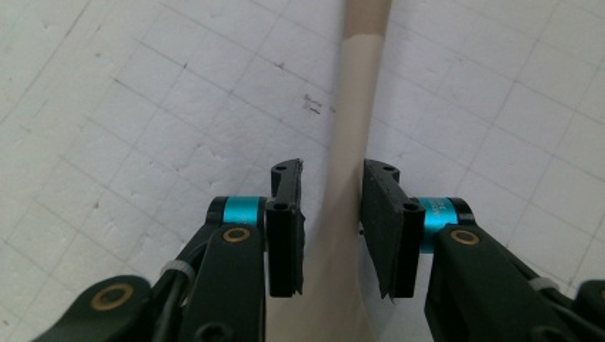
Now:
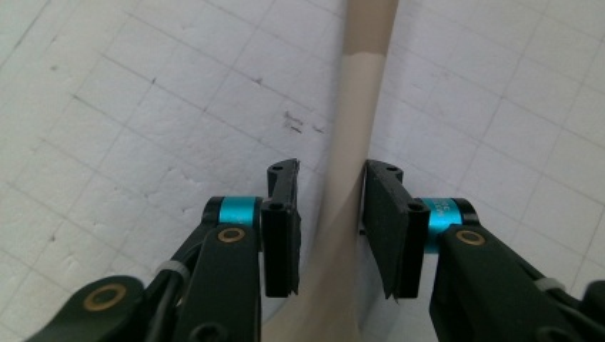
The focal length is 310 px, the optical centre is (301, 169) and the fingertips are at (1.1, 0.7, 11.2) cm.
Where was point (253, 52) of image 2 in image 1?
[276, 38]
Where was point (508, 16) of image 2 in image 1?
[524, 2]
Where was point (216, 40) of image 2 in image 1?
[242, 28]
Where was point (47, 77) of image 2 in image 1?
[93, 63]
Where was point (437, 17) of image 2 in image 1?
[453, 4]
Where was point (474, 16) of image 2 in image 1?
[490, 2]
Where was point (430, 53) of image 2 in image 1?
[445, 39]
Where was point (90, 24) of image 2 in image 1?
[129, 15]
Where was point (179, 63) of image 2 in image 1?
[208, 49]
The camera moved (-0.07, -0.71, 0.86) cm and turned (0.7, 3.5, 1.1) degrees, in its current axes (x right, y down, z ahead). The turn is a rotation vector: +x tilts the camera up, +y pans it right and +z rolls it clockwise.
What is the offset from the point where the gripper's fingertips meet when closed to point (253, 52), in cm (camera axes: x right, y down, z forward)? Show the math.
Same point in image 1: (276, 38)
Lens distortion: small
With the camera's turn undone = (276, 38) rotated by (-0.7, -3.5, -1.1) degrees = (255, 42)
Parallax in y = 42 - 52 = -10 px
Pixels from centre = 42 - 169 = -127 px
Depth = (focal length * move down - pixels from centre * move ahead) / parallax = (310 * (-0.71) - (-127) * 0.86) / (-10) = (-220.1 - (-109.22)) / (-10) = -110.88 / (-10) = 11.1 cm
Right of the camera = (x - centre x) * depth / focal length = (253 - 301) * 11.1 / 310 = -1.7 cm
Down from the camera = (y - centre y) * depth / focal length = (52 - 169) * 11.1 / 310 = -4.2 cm
Offset = (right, down, depth) - fingertips = (-1.7, -4.2, 11.1) - (1.1, 0.7, 11.2) = (-2.8, -4.9, -0.1) cm
Would the fingertips close on that exact spot? no
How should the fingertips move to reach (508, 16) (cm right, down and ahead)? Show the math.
Same point in image 1: (524, 2)
Lens distortion: small
With the camera's turn undone = (524, 2) rotated by (-0.7, -3.5, -1.1) degrees = (492, 10)
Parallax in x = 492 - 508 = -16 px
Pixels from centre = 492 - 301 = 191 px
Depth = (focal length * move right - pixels from centre * move ahead) / parallax = (310 * (-0.07) - 191 * 0.86) / (-16) = (-21.7 - 164.26) / (-16) = -185.96 / (-16) = 11.6 cm
Right of the camera ~ 7.9 cm
Down from the camera ~ -5.8 cm
Offset = (right, down, depth) - fingertips = (7.9, -5.8, 11.6) - (1.1, 0.7, 11.2) = (6.8, -6.5, 0.4) cm
Would the fingertips close on that exact spot? no
